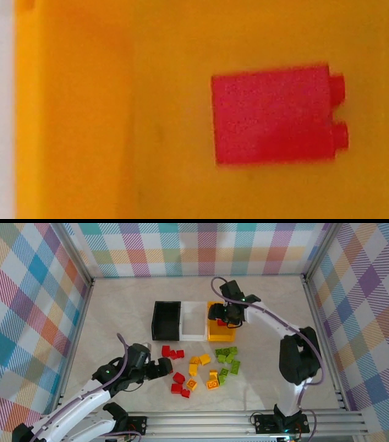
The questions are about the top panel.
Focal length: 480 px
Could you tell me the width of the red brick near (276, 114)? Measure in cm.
The width across the red brick near (276, 114) works out to 3.9 centimeters.
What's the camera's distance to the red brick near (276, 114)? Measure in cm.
From the viewpoint of this photo, the red brick near (276, 114) is 15.8 centimeters away.
